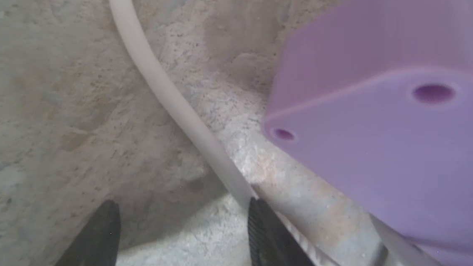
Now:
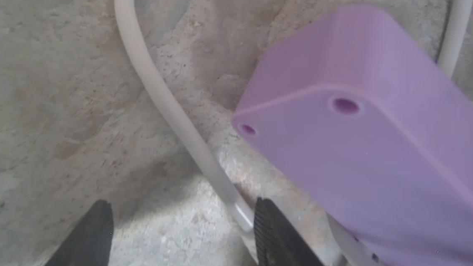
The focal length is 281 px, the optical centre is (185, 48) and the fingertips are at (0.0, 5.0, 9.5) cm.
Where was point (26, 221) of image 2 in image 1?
[35, 216]
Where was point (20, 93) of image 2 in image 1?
[20, 82]
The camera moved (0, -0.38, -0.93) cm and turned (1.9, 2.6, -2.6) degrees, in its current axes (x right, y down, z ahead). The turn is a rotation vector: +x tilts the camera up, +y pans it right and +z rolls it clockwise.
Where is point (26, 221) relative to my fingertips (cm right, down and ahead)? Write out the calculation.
In image 1: (35, 216)
Lens distortion: small
Without the rotation = (35, 216) rotated by (-1.9, -2.6, 2.6) degrees = (7, 226)
Disparity in x = 7 - 26 = -19 px
Pixels from centre = 7 - 185 = -178 px
Depth = (focal length * move right - pixels from centre * move ahead) / disparity = (281 * 0 - (-178) * (-0.93)) / (-19) = (0 - 165.54) / (-19) = -165.54 / (-19) = 8.7 cm
Right of the camera: about -4.9 cm
Down from the camera: about 5.0 cm
Offset = (right, down, depth) - fingertips = (-4.9, 5.0, 8.7) - (0.0, 5.0, 9.5) = (-4.9, 0.0, -0.8) cm
Is that point where the fingertips would close? maybe
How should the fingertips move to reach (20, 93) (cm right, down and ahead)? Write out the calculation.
In image 1: (20, 82)
Lens distortion: small
Without the rotation = (20, 82) rotated by (-1.9, -2.6, 2.6) degrees = (0, 85)
Disparity in x = 0 - 20 = -20 px
Pixels from centre = 0 - 185 = -185 px
Depth = (focal length * move right - pixels from centre * move ahead) / disparity = (281 * 0 - (-185) * (-0.93)) / (-20) = (0 - 172.05) / (-20) = -172.05 / (-20) = 8.6 cm
Right of the camera = (x - centre x) * depth / focal length = (20 - 185) * 8.6 / 281 = -5.0 cm
Down from the camera = (y - centre y) * depth / focal length = (93 - 48) * 8.6 / 281 = 1.4 cm
Offset = (right, down, depth) - fingertips = (-5.0, 1.4, 8.6) - (0.0, 5.0, 9.5) = (-5.0, -3.6, -0.9) cm
Is that point where the fingertips would close? no
